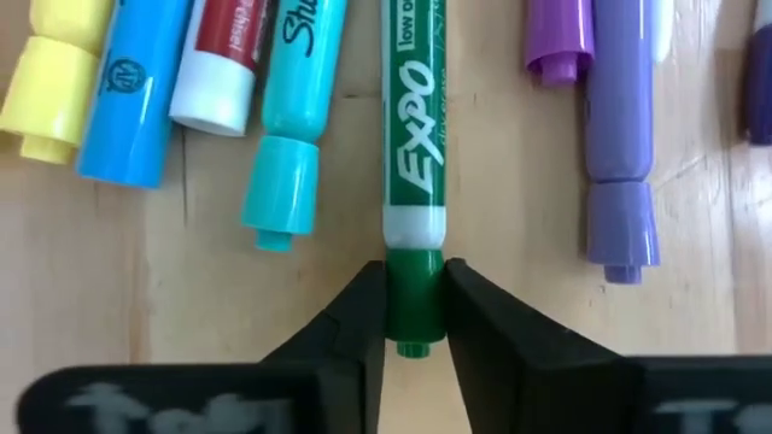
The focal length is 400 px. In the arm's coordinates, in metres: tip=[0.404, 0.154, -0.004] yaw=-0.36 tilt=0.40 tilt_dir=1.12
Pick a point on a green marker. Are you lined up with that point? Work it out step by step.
Green marker: pixel (413, 181)
Going straight down, the gripper lands at: (422, 284)
Gap right in the image: about -0.004 m
Gap up in the image: about 0.026 m
Image right, in the arm's axes = (cos(yaw), sin(yaw)) = (cos(-0.36), sin(-0.36)) = (0.936, -0.352)
Image up, in the arm's axes = (-sin(yaw), cos(yaw)) = (0.352, 0.936)
Move = gap right * image right + gap up * image up = -0.004 * (0.936, -0.352) + 0.026 * (0.352, 0.936) = (0.005, 0.026) m
Goal = tip + move = (0.404, 0.154) + (0.005, 0.026) = (0.409, 0.180) m
Distance to move = sqrt(0.005^2 + 0.026^2) = 0.026 m
Lined up (within 0.02 m)? 0.026 >= 0.02, so no
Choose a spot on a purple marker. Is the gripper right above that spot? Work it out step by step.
Purple marker: pixel (621, 134)
Going straight down, the gripper lands at: (422, 284)
Gap right in the image: about 0.052 m
Gap up in the image: about 0.040 m
Image right, in the arm's axes = (cos(yaw), sin(yaw)) = (cos(-0.36), sin(-0.36)) = (0.936, -0.352)
Image up, in the arm's axes = (-sin(yaw), cos(yaw)) = (0.352, 0.936)
Move = gap right * image right + gap up * image up = 0.052 * (0.936, -0.352) + 0.040 * (0.352, 0.936) = (0.063, 0.019) m
Goal = tip + move = (0.404, 0.154) + (0.063, 0.019) = (0.467, 0.173) m
Distance to move = sqrt(0.063^2 + 0.019^2) = 0.066 m
Lined up (within 0.02 m)? 0.066 >= 0.02, so no
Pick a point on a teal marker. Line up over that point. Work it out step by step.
Teal marker: pixel (291, 115)
Going straight down, the gripper lands at: (422, 284)
Gap right in the image: about -0.035 m
Gap up in the image: about 0.044 m
Image right, in the arm's axes = (cos(yaw), sin(yaw)) = (cos(-0.36), sin(-0.36)) = (0.936, -0.352)
Image up, in the arm's axes = (-sin(yaw), cos(yaw)) = (0.352, 0.936)
Move = gap right * image right + gap up * image up = -0.035 * (0.936, -0.352) + 0.044 * (0.352, 0.936) = (-0.017, 0.054) m
Goal = tip + move = (0.404, 0.154) + (-0.017, 0.054) = (0.387, 0.208) m
Distance to move = sqrt((-0.017)^2 + 0.054^2) = 0.057 m
Lined up to begin with (within 0.02 m)? 0.057 >= 0.02, so no
